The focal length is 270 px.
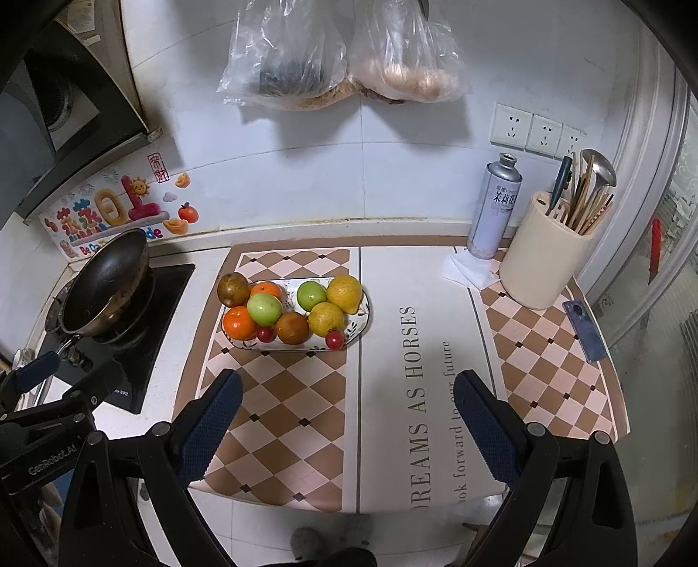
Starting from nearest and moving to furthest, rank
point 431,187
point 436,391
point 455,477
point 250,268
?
point 455,477 < point 436,391 < point 431,187 < point 250,268

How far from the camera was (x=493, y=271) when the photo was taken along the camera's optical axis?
538mm

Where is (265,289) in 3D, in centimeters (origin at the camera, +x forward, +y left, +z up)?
(47.3, 14.9, 1.1)

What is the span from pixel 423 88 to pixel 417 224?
1.132ft

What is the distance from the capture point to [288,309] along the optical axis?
50.4 cm

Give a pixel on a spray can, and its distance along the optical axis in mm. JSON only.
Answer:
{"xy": [495, 204], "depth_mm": 456}

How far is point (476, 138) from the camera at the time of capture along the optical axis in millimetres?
425

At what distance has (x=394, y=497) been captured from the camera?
294 millimetres

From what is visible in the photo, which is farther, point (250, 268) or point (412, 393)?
point (250, 268)

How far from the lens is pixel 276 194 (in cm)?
55.3

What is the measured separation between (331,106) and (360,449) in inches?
22.36

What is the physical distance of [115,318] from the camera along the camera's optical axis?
0.395m

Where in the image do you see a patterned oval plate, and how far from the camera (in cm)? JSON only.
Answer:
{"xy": [364, 318], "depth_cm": 46.1}

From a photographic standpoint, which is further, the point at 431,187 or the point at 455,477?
the point at 431,187

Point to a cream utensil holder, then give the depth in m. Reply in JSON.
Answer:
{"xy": [545, 252], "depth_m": 0.378}

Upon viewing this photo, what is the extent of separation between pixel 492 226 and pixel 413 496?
20.46 inches

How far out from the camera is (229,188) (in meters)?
0.532

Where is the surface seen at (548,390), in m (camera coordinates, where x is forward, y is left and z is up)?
(0.359, -0.358, -0.167)

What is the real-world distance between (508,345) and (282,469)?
0.436 m

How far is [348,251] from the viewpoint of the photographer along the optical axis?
0.601 meters

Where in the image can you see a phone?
(585, 332)
